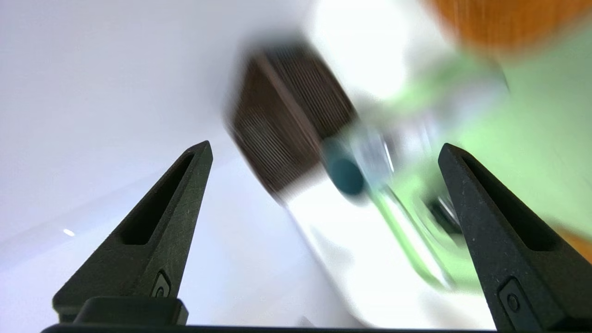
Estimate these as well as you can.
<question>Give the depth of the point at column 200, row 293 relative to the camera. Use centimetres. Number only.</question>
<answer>76.3</answer>
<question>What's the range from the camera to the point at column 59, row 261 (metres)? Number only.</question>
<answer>0.618</answer>
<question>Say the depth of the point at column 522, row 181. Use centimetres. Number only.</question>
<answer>28.8</answer>
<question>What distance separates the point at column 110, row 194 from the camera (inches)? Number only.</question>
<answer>24.9</answer>
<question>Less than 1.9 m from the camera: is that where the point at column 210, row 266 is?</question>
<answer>Yep</answer>
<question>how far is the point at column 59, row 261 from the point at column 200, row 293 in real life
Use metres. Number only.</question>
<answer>0.310</answer>
